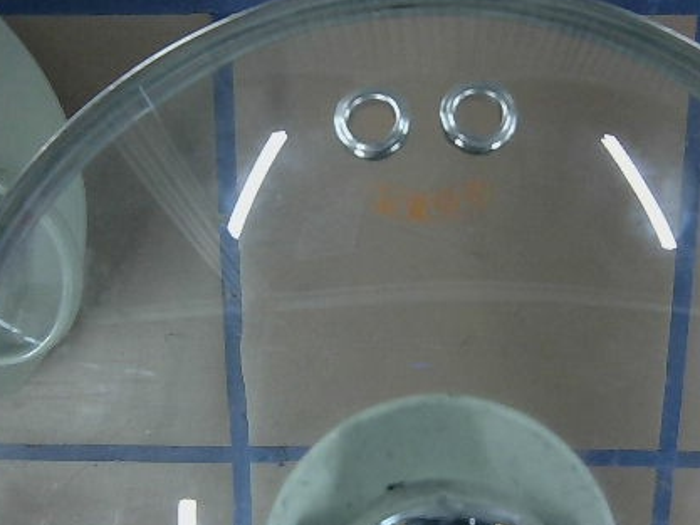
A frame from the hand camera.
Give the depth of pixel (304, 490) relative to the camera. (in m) 0.149
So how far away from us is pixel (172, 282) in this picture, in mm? 409
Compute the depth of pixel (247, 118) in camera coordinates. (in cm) 35.6
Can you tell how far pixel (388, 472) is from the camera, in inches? 5.8
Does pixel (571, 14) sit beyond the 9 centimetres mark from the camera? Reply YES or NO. YES
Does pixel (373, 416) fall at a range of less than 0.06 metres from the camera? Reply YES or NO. NO
